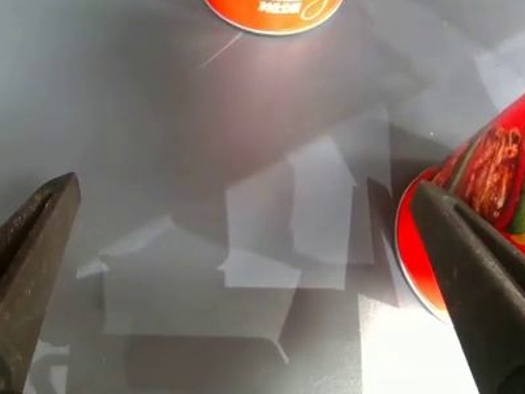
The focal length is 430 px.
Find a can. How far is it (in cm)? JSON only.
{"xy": [267, 4], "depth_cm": 17.1}
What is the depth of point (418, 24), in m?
0.187
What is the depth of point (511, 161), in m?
0.113
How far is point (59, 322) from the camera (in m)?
0.147
